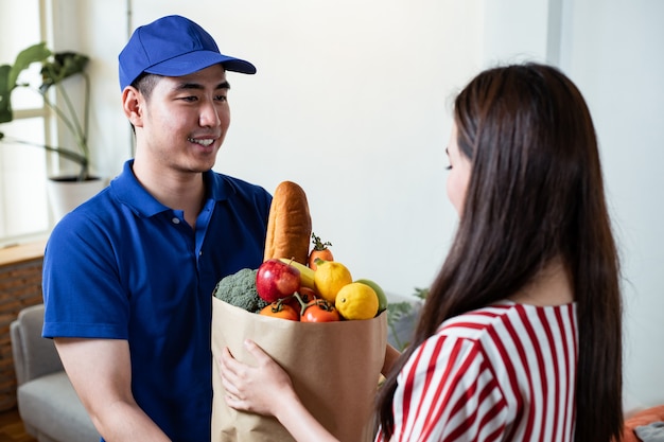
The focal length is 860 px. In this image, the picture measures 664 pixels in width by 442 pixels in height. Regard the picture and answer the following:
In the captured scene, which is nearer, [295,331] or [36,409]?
[295,331]

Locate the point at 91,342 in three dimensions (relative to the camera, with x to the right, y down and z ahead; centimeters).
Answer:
(-43, 22, 152)

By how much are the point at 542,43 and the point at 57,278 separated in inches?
85.5

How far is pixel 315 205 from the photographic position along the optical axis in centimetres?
398

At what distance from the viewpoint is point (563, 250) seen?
1.11 metres

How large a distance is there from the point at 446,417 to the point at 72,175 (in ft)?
13.5

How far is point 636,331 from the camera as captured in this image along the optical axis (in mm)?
3207

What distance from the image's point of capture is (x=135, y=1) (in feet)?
14.8

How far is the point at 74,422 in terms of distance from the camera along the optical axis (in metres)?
3.39

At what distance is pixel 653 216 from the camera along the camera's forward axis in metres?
3.10

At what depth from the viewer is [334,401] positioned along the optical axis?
138cm

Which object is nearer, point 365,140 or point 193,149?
point 193,149

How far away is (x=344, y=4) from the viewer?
3.72 metres

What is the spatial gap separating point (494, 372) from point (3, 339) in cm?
362

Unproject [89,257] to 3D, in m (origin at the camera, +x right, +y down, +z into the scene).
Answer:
(-0.44, 0.07, 1.56)

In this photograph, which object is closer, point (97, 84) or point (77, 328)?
point (77, 328)

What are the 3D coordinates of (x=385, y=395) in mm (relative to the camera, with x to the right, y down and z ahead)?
(72, 235, 1148)

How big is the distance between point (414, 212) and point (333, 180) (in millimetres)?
451

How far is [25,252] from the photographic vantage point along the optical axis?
438 centimetres

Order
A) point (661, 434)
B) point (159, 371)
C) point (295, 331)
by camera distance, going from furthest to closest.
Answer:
point (661, 434) > point (159, 371) > point (295, 331)

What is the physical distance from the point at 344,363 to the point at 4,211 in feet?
12.1

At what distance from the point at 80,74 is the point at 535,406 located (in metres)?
4.28

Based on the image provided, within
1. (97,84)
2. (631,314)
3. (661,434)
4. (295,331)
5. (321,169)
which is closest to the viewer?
(295,331)
